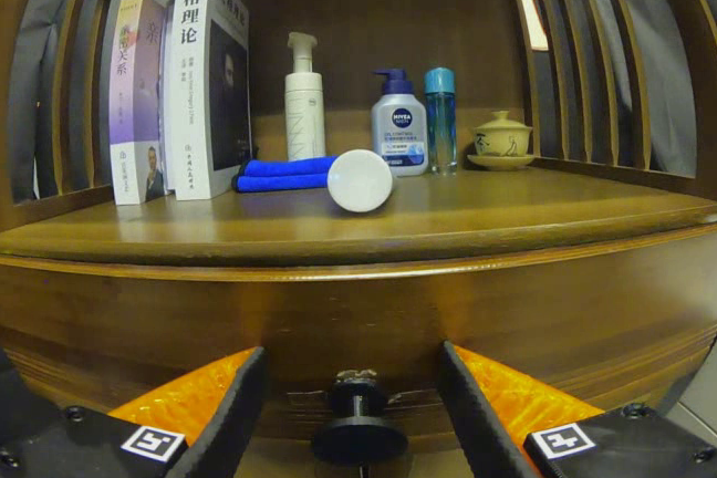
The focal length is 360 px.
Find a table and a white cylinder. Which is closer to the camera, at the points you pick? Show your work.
Table: pixel (482, 224), depth ≈ 16.7 cm
White cylinder: pixel (360, 180), depth ≈ 20.3 cm
Depths: 16.7 < 20.3
Closer: table
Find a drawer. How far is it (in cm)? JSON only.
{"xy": [350, 329], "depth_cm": 13.9}
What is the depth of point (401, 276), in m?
0.136
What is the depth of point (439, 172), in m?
0.419
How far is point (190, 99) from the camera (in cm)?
27.8
